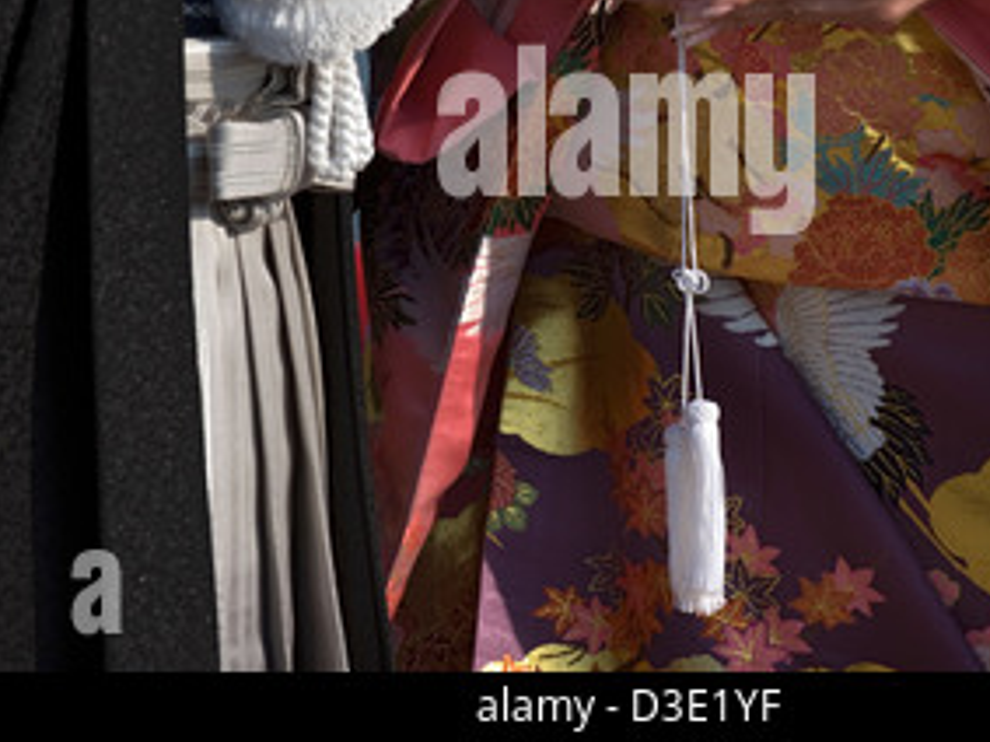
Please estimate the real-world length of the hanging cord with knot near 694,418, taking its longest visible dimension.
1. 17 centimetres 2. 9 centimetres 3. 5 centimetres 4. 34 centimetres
4. 34 centimetres
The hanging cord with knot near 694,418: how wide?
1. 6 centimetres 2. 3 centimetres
2. 3 centimetres
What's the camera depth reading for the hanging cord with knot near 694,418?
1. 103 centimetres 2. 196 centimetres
2. 196 centimetres
